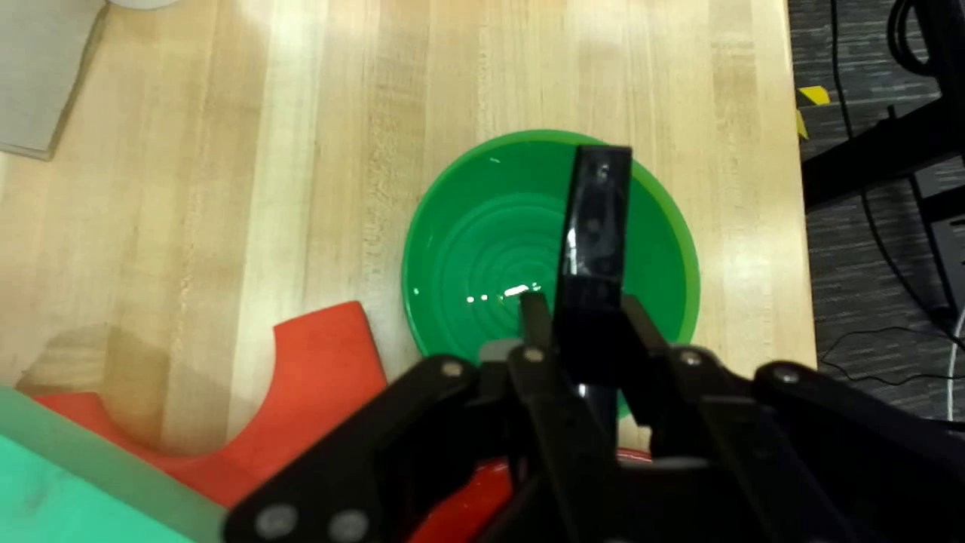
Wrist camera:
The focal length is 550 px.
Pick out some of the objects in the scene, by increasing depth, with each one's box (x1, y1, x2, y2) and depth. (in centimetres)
teal foam block: [0, 387, 225, 543]; 16.4 cm
red foam piece: [35, 302, 386, 508]; 21.6 cm
green bowl: [402, 130, 700, 362]; 26.1 cm

